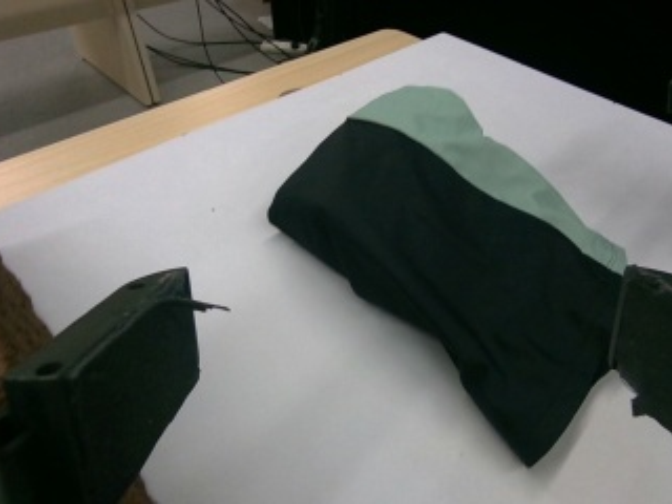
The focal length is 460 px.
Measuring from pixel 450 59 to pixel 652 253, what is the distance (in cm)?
34.3

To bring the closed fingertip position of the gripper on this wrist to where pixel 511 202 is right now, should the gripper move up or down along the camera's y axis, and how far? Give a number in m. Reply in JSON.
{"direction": "up", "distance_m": 0.041}

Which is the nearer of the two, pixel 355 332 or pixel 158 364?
pixel 158 364

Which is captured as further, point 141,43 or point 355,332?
point 141,43

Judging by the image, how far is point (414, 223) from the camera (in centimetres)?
27.9

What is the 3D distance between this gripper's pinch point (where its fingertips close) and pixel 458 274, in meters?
0.164

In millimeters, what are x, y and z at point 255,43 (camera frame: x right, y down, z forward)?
(-321, -841, 1854)

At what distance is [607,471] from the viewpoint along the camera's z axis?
23.4 cm

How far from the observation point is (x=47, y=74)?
5.923 ft

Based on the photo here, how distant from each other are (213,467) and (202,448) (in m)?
0.012

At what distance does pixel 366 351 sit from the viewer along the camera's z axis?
11.16 inches

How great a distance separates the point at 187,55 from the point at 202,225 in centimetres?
172.0

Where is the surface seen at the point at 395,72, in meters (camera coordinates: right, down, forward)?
(0.072, -0.214, 0.540)

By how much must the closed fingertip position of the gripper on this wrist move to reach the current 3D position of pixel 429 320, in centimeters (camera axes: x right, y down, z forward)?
(3.5, 3.1, 14.2)

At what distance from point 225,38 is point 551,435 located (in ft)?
6.639

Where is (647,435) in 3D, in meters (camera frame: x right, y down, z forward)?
(0.177, 0.104, 0.244)

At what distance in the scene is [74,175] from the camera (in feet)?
1.366

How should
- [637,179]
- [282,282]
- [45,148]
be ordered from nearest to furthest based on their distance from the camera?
[282,282] → [637,179] → [45,148]

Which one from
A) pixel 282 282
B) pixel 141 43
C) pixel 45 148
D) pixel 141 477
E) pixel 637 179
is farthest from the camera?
pixel 141 43

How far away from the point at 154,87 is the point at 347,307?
1.594 metres

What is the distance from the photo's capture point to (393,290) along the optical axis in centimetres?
26.6

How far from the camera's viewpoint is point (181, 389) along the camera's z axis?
0.087m

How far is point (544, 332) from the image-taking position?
25.2 cm

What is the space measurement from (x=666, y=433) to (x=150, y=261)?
34.4cm

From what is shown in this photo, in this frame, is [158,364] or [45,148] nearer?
[158,364]

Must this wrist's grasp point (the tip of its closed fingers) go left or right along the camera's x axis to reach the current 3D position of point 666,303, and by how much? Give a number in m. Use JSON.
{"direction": "right", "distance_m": 0.041}

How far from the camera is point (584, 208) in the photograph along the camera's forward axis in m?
0.374
